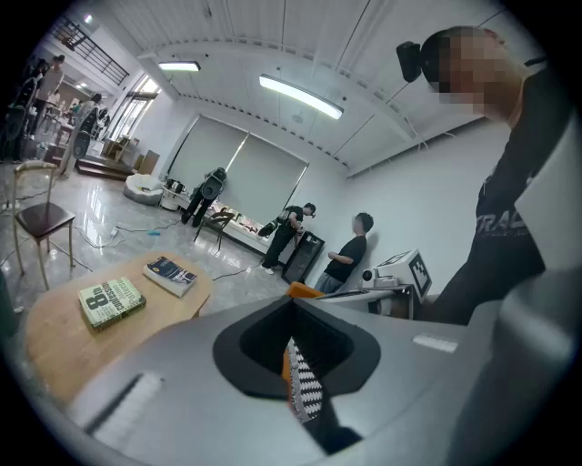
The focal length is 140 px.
Where along the depth axis is the spot at [237, 290], counting from the camera?
1) 1.6 m
2) 1.0 m
Answer:
1
Of the spot at [200, 195] and the spot at [416, 212], which sits deeper in the scene?
1) the spot at [416, 212]
2) the spot at [200, 195]
Answer:
2
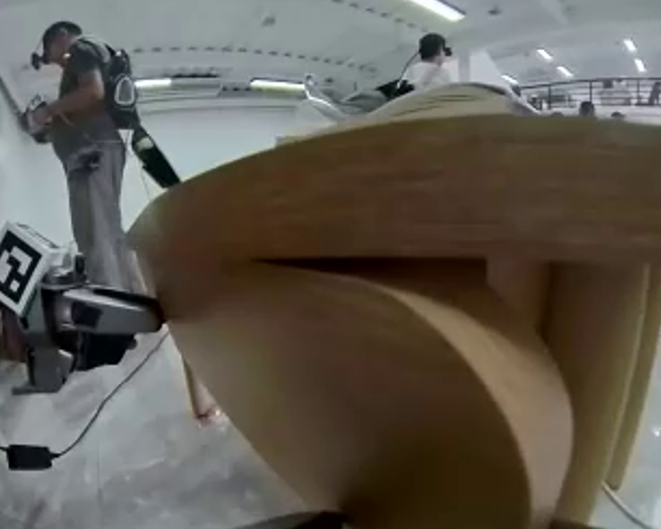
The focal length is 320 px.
Where along the depth axis is the spot at [186, 165], counting from the camera?
1) 12.6 m
2) 5.8 m
Answer:
2
Of the spot at [633, 450] and the spot at [167, 113], which sits deeper in the scene?
1) the spot at [167, 113]
2) the spot at [633, 450]
Answer:
1
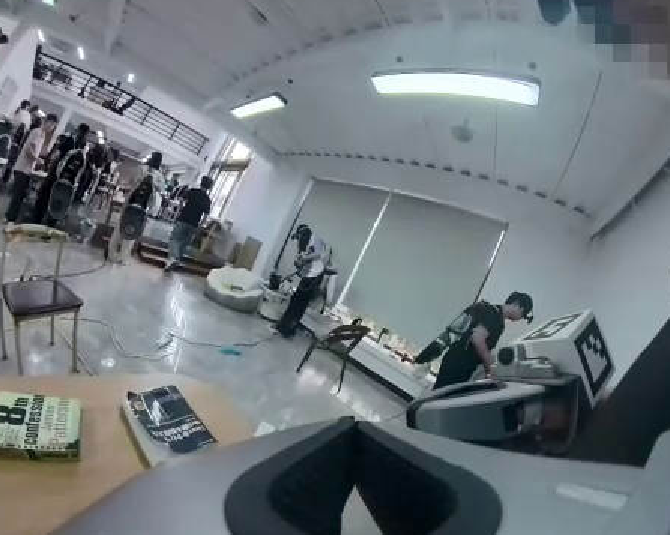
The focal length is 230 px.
Where along the depth axis is the spot at [377, 340], counting from the camera?
1) 3.0 m
2) 1.6 m
Answer:
1
Of the spot at [289, 137] and the spot at [247, 417], which sits deeper in the scene?
1) the spot at [247, 417]
2) the spot at [289, 137]
Answer:
2
